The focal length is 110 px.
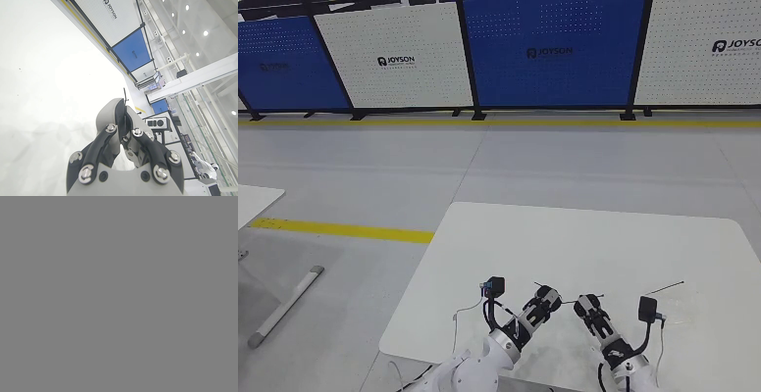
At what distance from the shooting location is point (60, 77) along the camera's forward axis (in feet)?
0.823

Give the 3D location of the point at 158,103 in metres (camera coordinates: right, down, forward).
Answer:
(1.891, 0.251, 4.542)

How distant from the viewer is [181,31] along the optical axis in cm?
500.4

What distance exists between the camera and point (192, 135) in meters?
4.607

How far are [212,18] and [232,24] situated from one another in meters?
0.779

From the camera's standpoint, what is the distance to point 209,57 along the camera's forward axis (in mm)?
3986

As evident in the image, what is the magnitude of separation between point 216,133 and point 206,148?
81.6cm

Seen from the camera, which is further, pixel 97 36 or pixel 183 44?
pixel 183 44

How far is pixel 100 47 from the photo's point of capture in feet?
7.771

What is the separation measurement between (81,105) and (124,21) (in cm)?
249.4

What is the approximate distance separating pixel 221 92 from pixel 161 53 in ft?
11.023

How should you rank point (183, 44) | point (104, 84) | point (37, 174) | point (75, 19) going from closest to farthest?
point (37, 174), point (104, 84), point (75, 19), point (183, 44)

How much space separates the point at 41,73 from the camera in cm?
21.5

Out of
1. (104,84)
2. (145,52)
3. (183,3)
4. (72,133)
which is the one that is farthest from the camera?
(183,3)

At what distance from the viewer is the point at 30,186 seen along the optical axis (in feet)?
0.410

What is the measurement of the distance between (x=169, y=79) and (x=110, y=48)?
3.788 m

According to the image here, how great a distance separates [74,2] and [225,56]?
4.751m

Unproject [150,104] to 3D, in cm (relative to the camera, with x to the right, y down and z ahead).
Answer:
(155.8, 32.5, 469.1)

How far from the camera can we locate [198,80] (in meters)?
3.496

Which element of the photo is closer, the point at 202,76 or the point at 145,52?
the point at 145,52

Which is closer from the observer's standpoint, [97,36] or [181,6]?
[97,36]

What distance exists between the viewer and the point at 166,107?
4368 mm

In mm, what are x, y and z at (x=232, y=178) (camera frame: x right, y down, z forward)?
(4902, 3475, 3472)
